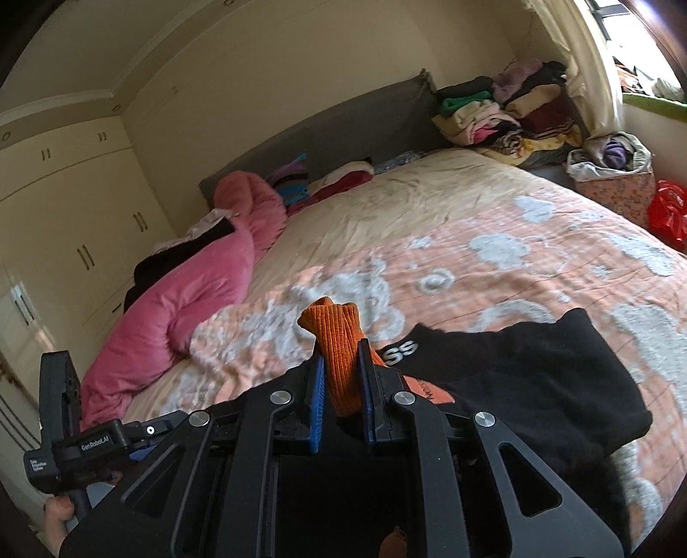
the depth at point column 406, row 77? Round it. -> Its depth is about 5 feet.
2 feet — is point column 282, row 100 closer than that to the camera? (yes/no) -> no
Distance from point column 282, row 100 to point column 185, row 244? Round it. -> Around 6 feet, point to point.
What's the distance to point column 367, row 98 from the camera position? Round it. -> Point column 367, row 98 sits about 5 feet away.
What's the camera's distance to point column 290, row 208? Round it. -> It's about 6 feet away.
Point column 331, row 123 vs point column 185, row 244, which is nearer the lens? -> Point column 185, row 244 is closer to the camera.
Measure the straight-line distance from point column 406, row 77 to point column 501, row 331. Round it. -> About 7 feet.
